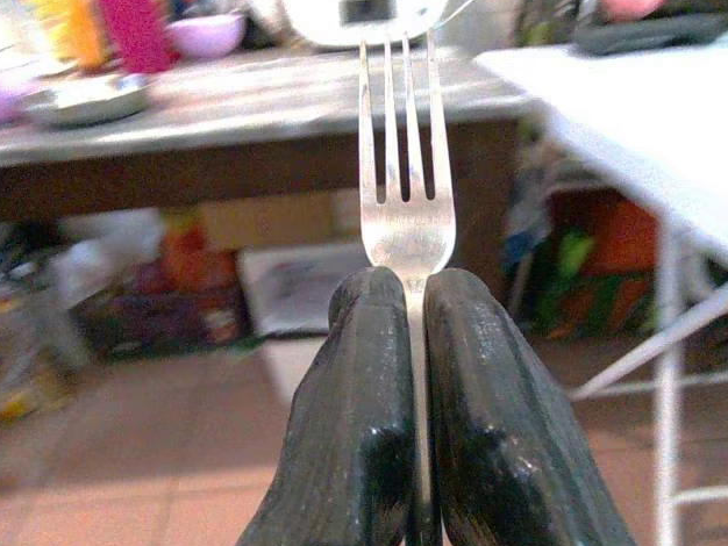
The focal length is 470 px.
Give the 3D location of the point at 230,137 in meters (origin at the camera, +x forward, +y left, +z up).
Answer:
(0.492, 0.141, 0.143)

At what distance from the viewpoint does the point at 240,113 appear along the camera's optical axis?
20.62 inches

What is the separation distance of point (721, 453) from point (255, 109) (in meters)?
1.024

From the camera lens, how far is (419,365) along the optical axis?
0.088 m

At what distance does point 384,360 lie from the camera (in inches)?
2.61

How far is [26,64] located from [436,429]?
1117 millimetres

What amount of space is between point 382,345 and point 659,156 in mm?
386

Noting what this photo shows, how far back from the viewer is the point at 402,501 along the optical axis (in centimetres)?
6.2

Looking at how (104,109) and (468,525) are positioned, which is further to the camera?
(104,109)

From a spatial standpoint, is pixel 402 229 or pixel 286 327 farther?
pixel 286 327

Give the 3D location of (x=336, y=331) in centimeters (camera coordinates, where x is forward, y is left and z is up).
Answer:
(7.6, 0.5, -0.9)

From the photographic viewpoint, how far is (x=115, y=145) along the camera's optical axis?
0.489m

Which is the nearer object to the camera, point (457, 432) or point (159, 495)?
point (457, 432)

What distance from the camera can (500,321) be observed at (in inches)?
2.90

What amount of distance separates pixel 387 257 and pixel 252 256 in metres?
0.991

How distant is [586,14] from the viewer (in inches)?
30.37

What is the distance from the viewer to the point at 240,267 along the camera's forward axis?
1.127m

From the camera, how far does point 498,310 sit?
0.077m

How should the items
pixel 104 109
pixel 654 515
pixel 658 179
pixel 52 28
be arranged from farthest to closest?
pixel 52 28 > pixel 654 515 > pixel 104 109 > pixel 658 179

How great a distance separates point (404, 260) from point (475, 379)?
0.176 feet

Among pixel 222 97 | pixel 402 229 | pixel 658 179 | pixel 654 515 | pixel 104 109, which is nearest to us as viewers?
pixel 402 229

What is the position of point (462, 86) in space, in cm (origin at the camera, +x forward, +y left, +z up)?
(57.0, -12.0, 22.9)
